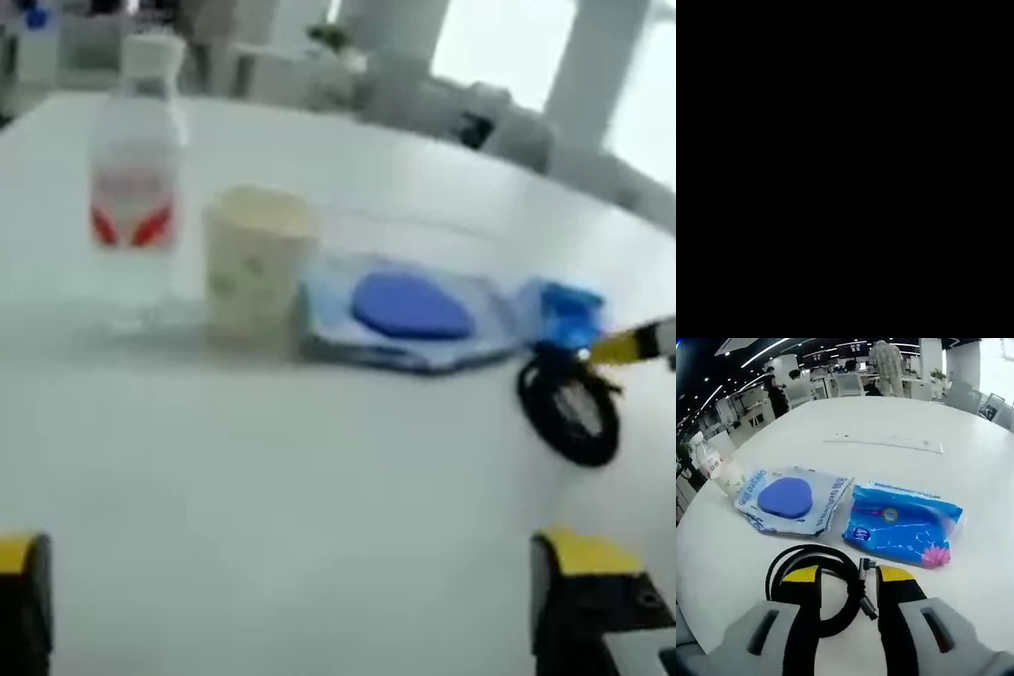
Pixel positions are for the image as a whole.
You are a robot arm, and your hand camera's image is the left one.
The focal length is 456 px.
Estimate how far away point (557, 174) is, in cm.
132.7
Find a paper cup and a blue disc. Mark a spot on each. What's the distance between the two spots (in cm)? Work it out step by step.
Paper cup: at (264, 257), depth ≈ 25.0 cm
Blue disc: at (405, 313), depth ≈ 33.4 cm
Offset in the image plane ≈ 10.5 cm
Depth offset = 33.4 - 25.0 = 8.4 cm
Total distance = sqrt(offset in the image plane^2 + depth offset^2) = sqrt(10.5^2 + 8.4^2) = 13.4 cm
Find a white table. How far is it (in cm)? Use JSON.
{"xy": [226, 557], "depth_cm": 18.1}
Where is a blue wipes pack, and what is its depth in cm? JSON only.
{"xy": [563, 313], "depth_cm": 39.0}
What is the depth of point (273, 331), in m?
0.29
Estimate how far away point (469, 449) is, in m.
0.26
